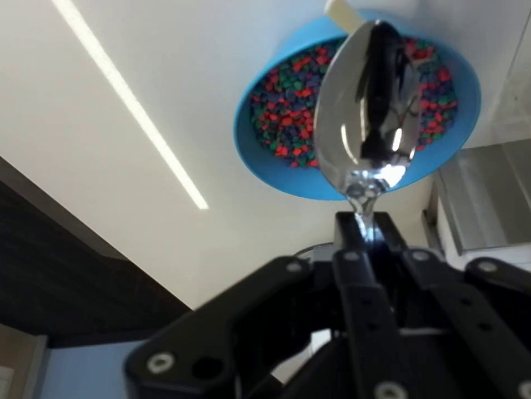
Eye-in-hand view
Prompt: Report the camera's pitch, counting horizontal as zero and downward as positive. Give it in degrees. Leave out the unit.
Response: 33

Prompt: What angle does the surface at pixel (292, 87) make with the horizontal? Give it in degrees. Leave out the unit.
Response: 23

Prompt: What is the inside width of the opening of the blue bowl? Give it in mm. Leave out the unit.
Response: 164

